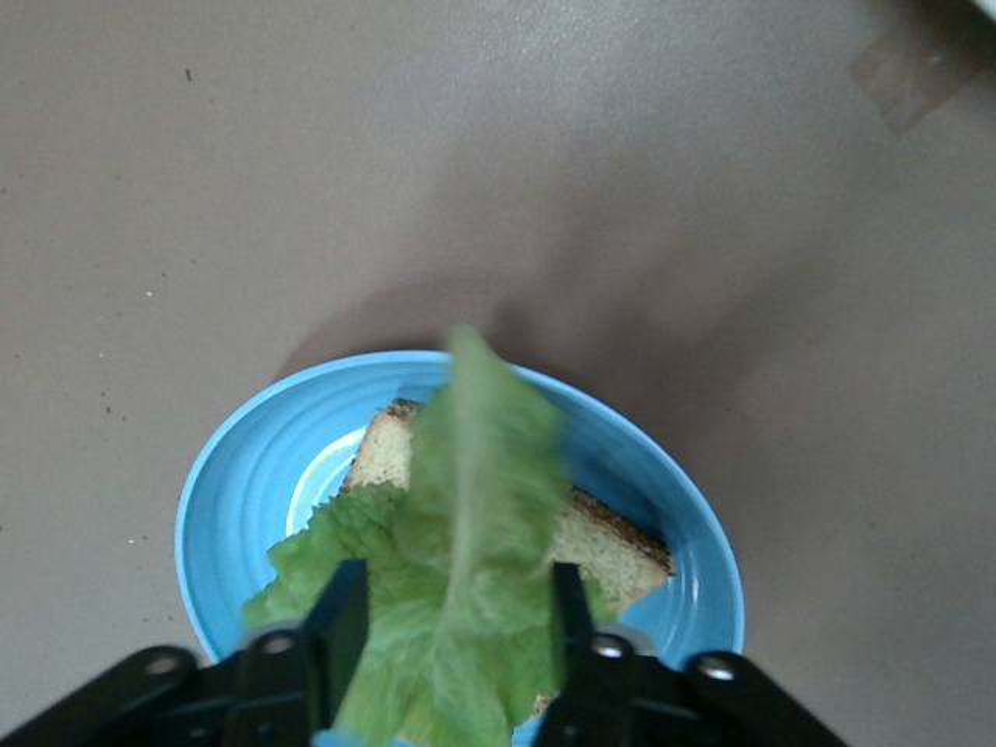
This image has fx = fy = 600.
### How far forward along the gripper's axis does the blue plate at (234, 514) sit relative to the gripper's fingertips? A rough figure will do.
Roughly 5 centimeters

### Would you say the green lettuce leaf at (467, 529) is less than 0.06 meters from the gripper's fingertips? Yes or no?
Yes

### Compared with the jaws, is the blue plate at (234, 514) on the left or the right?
Left

